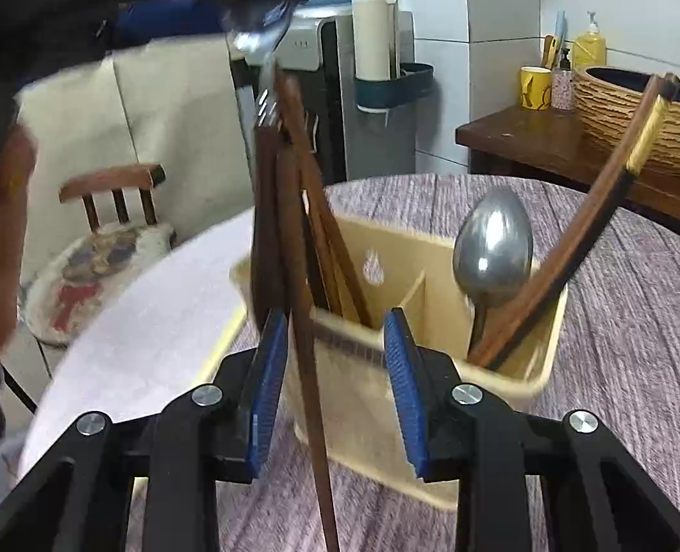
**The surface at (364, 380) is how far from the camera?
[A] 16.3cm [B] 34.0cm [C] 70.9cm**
[A]

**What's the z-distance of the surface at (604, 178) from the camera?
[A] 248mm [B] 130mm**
[B]

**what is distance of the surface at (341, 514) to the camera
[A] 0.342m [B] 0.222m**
[B]

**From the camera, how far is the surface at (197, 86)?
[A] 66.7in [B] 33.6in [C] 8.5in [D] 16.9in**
[B]

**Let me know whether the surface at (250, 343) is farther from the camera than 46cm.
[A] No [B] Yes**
[A]

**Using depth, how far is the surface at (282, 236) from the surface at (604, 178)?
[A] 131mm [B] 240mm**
[A]

